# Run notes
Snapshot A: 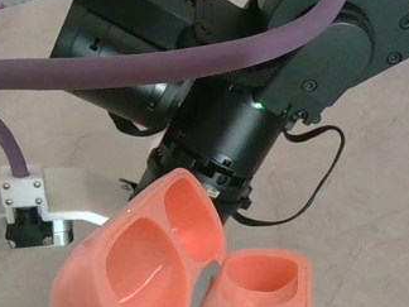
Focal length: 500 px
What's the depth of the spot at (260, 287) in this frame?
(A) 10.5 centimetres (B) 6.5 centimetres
(A)
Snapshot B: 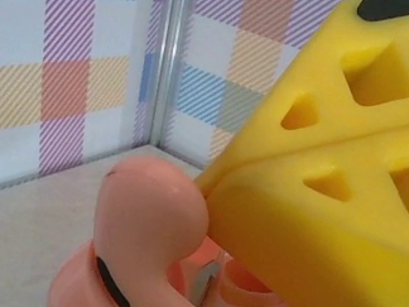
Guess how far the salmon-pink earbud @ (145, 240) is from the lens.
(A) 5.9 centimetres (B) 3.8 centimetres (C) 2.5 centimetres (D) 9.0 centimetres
(A)
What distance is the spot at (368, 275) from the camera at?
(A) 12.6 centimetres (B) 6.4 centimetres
(B)
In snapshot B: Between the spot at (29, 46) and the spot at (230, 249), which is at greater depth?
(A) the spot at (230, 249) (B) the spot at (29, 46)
(B)
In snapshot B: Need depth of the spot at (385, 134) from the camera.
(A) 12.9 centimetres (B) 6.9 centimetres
(B)
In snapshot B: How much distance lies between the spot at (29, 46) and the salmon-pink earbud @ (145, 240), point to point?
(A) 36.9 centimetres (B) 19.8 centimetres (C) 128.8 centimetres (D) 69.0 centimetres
(D)
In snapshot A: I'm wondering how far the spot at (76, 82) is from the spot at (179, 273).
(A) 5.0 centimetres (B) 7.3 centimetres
(B)
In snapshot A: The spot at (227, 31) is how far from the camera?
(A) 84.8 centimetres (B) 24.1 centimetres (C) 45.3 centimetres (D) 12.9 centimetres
(B)
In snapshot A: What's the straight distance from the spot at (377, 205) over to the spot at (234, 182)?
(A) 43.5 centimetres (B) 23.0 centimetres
(B)
